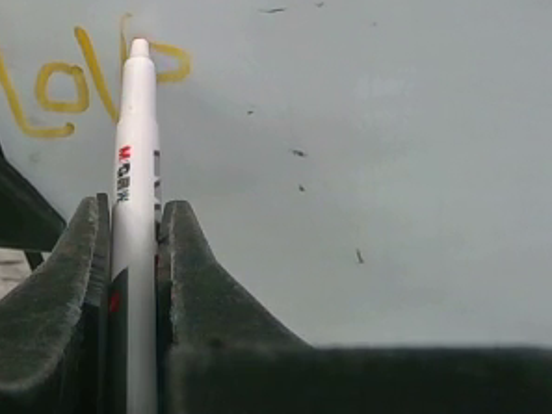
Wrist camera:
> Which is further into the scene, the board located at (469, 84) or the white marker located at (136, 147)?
The board lies farther out.
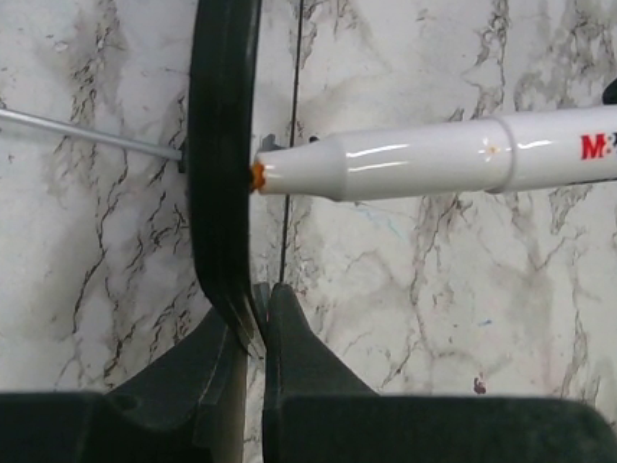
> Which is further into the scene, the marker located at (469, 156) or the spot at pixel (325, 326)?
The spot at pixel (325, 326) lies farther out.
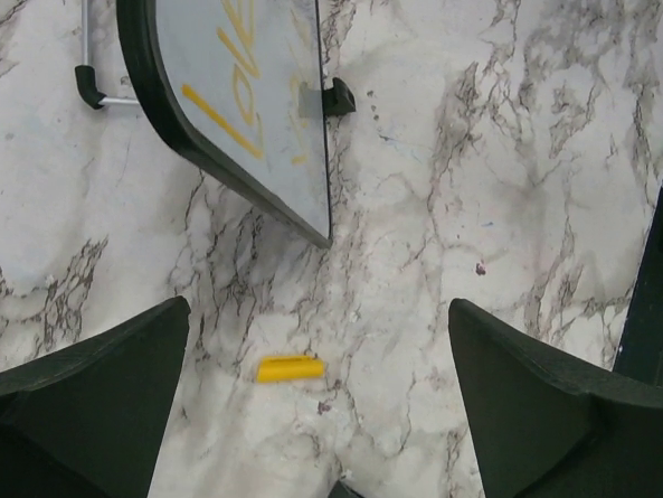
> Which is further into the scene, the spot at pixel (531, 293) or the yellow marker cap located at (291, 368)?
The spot at pixel (531, 293) lies farther out.
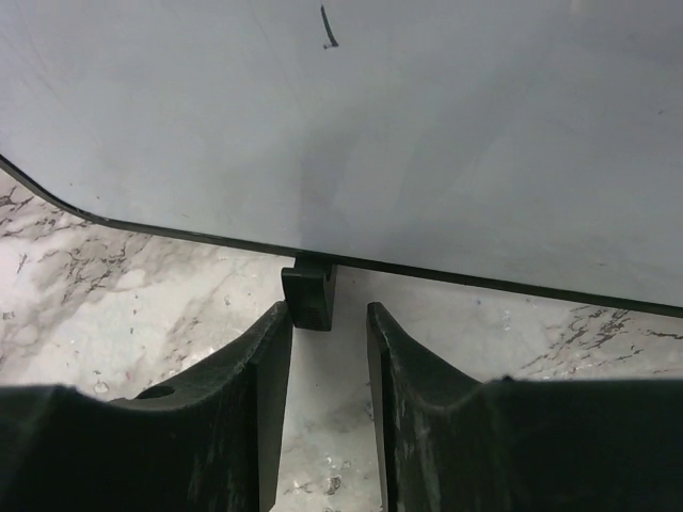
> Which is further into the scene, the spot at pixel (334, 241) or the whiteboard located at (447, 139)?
The spot at pixel (334, 241) lies farther out.
